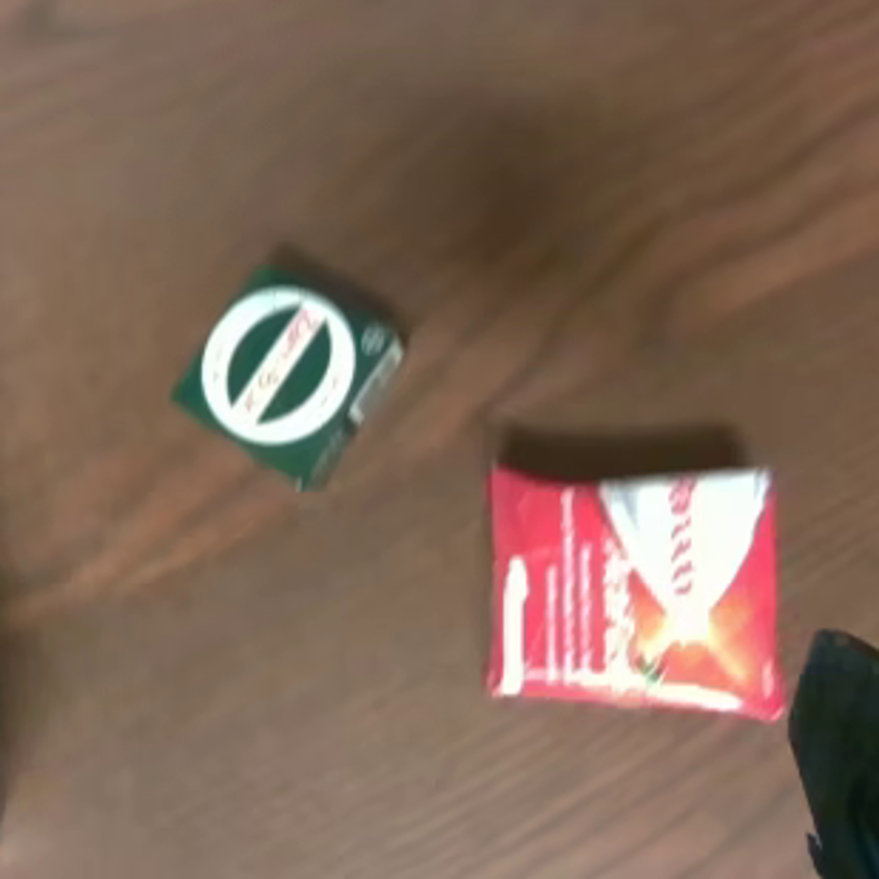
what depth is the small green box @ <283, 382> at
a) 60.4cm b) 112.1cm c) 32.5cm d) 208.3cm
c
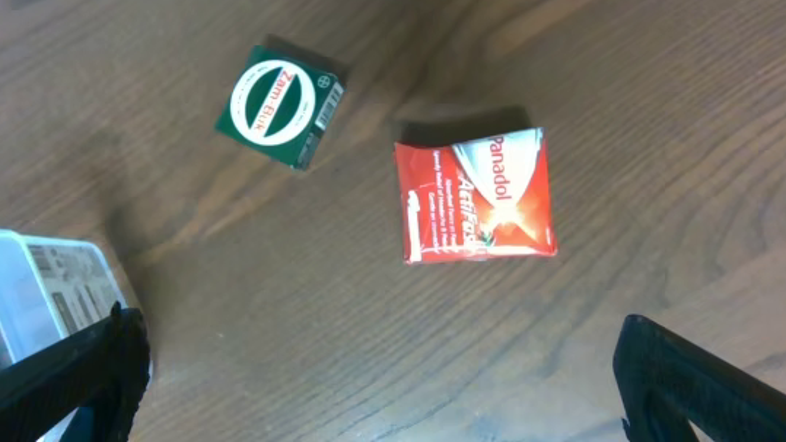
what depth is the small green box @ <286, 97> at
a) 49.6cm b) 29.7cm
b
